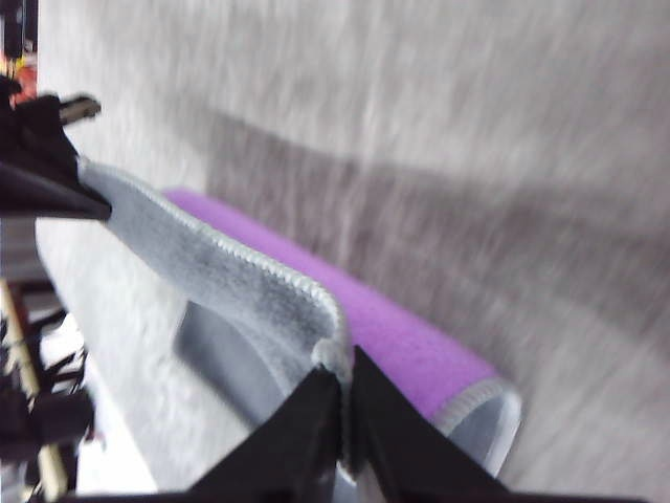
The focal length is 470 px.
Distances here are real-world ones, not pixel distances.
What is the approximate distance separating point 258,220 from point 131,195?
7.0 centimetres

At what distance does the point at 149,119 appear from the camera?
0.40m

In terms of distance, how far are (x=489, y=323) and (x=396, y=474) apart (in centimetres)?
10.2

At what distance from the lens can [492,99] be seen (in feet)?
0.52

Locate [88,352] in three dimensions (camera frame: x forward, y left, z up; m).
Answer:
(0.596, 0.320, -0.128)

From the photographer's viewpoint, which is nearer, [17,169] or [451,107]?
[451,107]

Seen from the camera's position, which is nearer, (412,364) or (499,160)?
(412,364)

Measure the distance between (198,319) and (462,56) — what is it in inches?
9.40

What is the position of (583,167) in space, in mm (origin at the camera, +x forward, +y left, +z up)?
(137, -69, 24)

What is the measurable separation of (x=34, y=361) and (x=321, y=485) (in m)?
1.35

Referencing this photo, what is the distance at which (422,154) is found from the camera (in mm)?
181

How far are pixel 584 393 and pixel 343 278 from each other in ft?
0.35

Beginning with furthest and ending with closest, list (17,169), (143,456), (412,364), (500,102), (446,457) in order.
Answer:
(143,456)
(17,169)
(500,102)
(412,364)
(446,457)

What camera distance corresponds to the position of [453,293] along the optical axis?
17.3 cm

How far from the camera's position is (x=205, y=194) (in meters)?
0.32

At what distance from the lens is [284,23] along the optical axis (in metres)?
0.24

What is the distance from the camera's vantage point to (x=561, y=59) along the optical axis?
0.460ft

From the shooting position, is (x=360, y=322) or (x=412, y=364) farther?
(x=360, y=322)

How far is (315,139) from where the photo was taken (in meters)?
0.23

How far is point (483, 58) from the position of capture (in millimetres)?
160

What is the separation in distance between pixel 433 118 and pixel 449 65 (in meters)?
0.02

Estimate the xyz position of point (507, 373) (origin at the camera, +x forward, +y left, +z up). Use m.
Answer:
(0.159, -0.054, -0.041)

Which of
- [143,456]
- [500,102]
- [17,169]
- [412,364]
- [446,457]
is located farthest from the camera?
[143,456]
